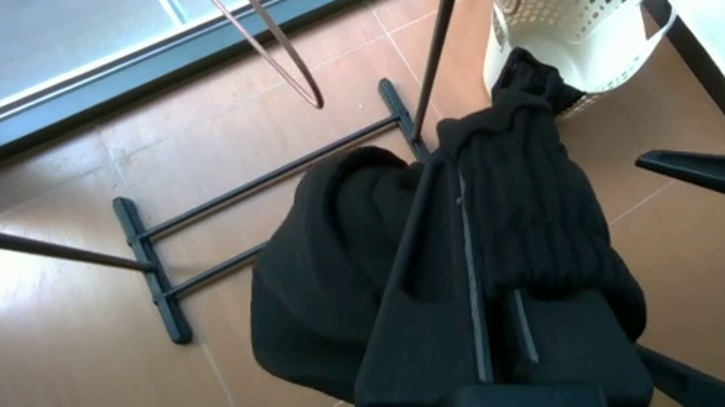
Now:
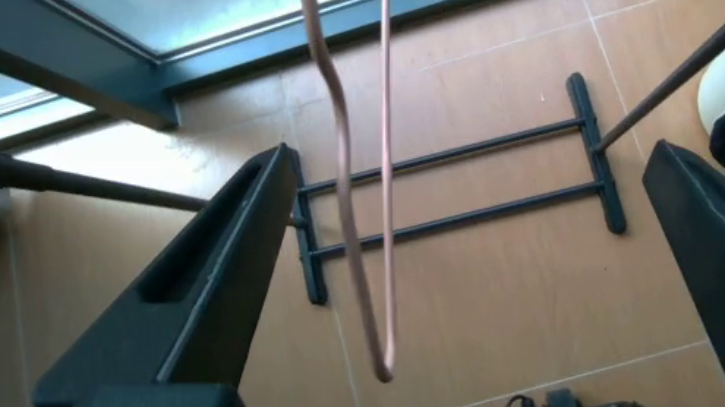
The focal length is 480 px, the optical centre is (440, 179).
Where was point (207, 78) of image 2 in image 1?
[10, 146]
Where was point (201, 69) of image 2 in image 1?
[2, 137]
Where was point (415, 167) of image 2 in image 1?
[258, 187]
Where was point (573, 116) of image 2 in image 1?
[389, 114]
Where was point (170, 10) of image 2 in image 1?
out of view
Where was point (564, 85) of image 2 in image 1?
[376, 91]
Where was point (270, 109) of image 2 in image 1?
[92, 165]
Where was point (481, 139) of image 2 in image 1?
[313, 150]
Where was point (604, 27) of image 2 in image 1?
[399, 38]
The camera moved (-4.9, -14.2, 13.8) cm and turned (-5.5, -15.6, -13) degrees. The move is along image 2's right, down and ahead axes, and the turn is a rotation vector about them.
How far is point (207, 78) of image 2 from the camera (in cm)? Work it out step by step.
Same point in image 1: (10, 146)
Lens distortion: too large to triangulate
Depth ≈ 130.9 cm
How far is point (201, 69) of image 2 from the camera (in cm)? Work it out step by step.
Same point in image 1: (2, 137)
Lens distortion: too large to triangulate
Depth ≈ 130.3 cm
